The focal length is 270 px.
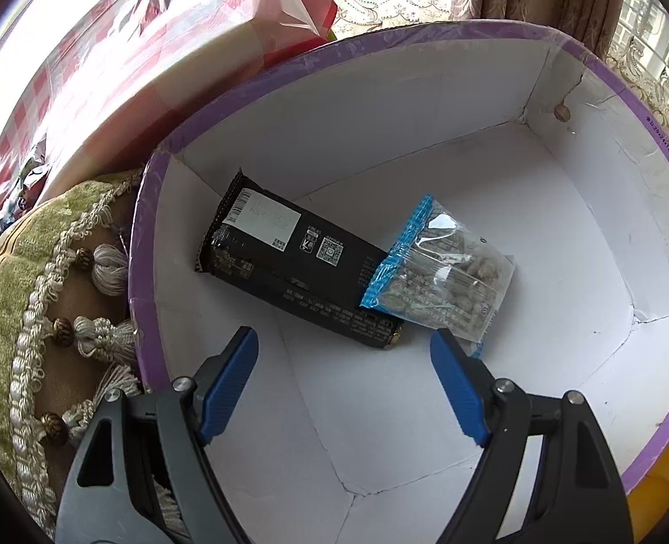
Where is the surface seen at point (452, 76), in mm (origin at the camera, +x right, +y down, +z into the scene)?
(83, -138, 141)

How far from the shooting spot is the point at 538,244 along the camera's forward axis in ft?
0.573

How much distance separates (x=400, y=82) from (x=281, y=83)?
7.8cm

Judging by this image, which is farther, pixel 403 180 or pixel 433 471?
pixel 403 180

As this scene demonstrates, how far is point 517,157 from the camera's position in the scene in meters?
0.192

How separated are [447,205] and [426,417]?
0.158 metres

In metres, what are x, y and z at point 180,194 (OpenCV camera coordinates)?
(-0.091, -0.044, 0.137)

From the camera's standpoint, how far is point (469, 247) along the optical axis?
0.509 ft

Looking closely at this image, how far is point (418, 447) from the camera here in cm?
15.5

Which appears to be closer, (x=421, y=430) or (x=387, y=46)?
(x=387, y=46)

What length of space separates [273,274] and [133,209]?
9.3 cm

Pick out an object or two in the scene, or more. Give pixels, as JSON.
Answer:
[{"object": "long black packet", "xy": [293, 258]}, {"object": "green tasselled cushion", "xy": [47, 293]}, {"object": "clear blue-edged packet", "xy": [446, 271]}, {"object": "purple-rimmed white box", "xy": [582, 197]}]

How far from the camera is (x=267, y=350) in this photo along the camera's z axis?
17.6cm

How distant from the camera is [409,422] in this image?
0.161 meters

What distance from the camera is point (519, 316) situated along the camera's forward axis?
167 millimetres

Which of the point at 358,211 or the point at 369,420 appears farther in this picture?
the point at 358,211

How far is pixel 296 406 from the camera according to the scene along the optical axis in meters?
0.171

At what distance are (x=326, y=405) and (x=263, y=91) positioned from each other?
0.205m
